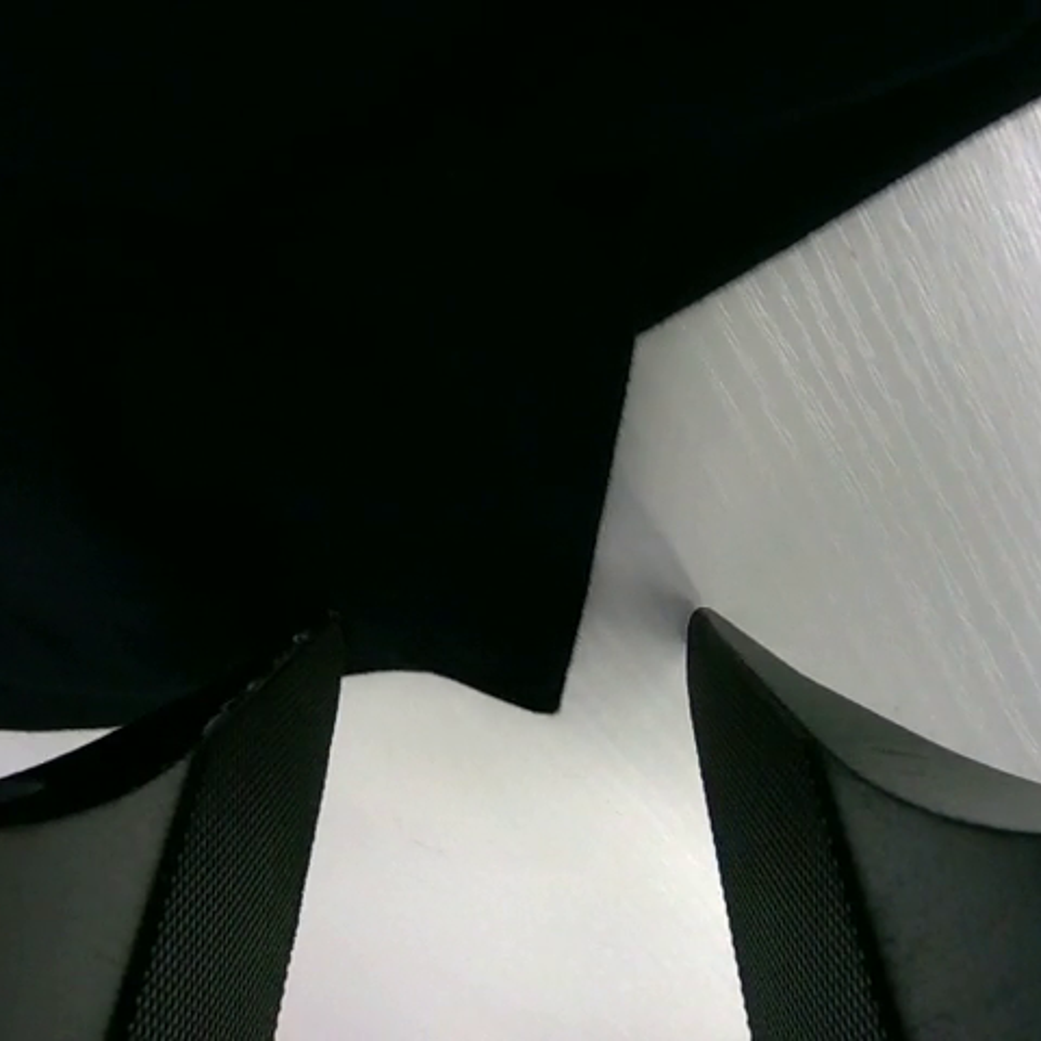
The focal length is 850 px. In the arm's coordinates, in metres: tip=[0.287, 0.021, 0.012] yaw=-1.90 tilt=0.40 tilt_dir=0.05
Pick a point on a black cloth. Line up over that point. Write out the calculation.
Black cloth: at (215, 309)
Going straight down, the gripper lands at: (510, 614)
Error right in the image ≈ -0.042 m
Error up in the image ≈ 0.055 m
Image right, in the arm's axes = (cos(yaw), sin(yaw)) = (cos(-1.90), sin(-1.90)) = (-0.323, -0.946)
Image up, in the arm's axes = (-sin(yaw), cos(yaw)) = (0.946, -0.323)
Move = error right × image right + error up × image up = -0.042 × (-0.323, -0.946) + 0.055 × (0.946, -0.323) = (0.066, 0.022) m
New position = tip + move = (0.287, 0.021) + (0.066, 0.022) = (0.353, 0.043) m
Distance to move = √(0.066² + 0.022²) = 0.070 m
Lined up before moving (within 0.02 m)? 0.070 ≥ 0.02, so no
